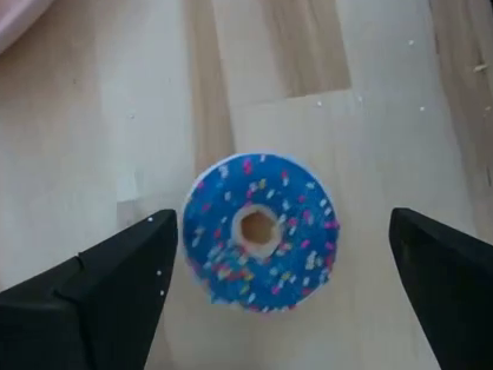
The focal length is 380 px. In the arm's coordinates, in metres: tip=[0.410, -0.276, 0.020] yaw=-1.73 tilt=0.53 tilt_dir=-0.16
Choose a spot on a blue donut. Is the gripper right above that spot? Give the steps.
Blue donut: at (260, 229)
Where the gripper would land: (286, 228)
Gap right in the picture ≈ -0.008 m
Gap up in the picture ≈ 0.000 m
Picture right, in the arm's axes = (cos(yaw), sin(yaw)) = (cos(-1.73), sin(-1.73)) = (-0.159, -0.987)
Picture up, in the arm's axes = (-sin(yaw), cos(yaw)) = (0.987, -0.159)
Move = gap right · picture right + gap up · picture up = -0.008 · (-0.159, -0.987) + 0.000 · (0.987, -0.159) = (0.001, 0.008) m
New position = tip + move = (0.410, -0.276) + (0.001, 0.008) = (0.411, -0.268) m
Distance to move = √(0.001² + 0.008²) = 0.008 m
Lined up (within 0.02 m)? 0.008 < 0.02, so yes
